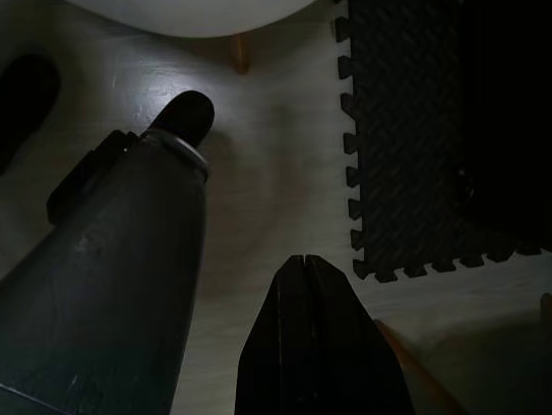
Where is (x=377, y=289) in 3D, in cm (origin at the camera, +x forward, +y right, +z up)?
(72.1, 17.7, -14.3)

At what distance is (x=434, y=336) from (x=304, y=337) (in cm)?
78.1

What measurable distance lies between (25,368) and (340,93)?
61.2 cm

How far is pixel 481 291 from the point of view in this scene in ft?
2.544

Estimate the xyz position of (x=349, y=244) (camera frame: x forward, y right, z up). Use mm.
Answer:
(696, 123, -62)

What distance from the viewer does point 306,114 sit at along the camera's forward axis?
0.651 meters

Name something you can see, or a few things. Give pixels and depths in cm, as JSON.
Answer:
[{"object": "dark foam mat", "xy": [403, 127], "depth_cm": 66.0}]

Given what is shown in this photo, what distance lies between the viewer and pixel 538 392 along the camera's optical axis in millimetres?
852

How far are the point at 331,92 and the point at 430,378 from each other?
1.790 ft

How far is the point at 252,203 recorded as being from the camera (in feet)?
2.165

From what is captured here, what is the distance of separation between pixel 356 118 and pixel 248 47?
19.6 centimetres

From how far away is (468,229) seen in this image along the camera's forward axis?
717 mm

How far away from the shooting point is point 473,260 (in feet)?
2.430

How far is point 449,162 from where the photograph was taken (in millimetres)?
684

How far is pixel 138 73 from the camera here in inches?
23.76
